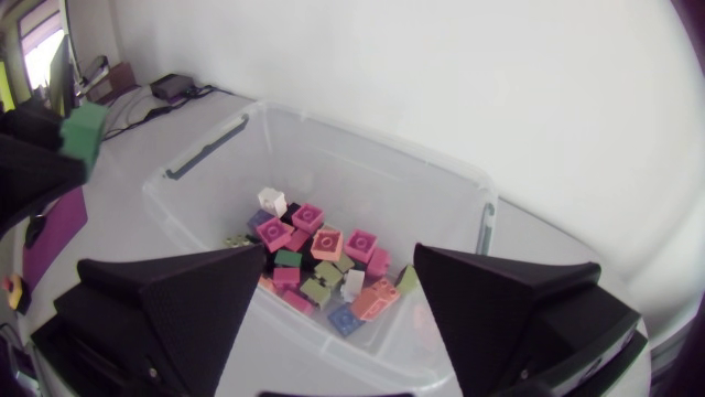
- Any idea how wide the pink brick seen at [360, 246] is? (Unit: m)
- My estimate is 0.035 meters.
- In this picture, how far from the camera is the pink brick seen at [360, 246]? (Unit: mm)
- I'd say 300 millimeters.
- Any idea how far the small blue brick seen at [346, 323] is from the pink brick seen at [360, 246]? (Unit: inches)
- Best guess: 3.8 inches.
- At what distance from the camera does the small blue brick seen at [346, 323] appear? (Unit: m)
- Close to 0.256 meters.
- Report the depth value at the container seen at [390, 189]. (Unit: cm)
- Approximately 26.3 centimeters.
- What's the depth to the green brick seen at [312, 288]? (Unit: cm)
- The green brick seen at [312, 288] sits about 27.1 centimeters away.
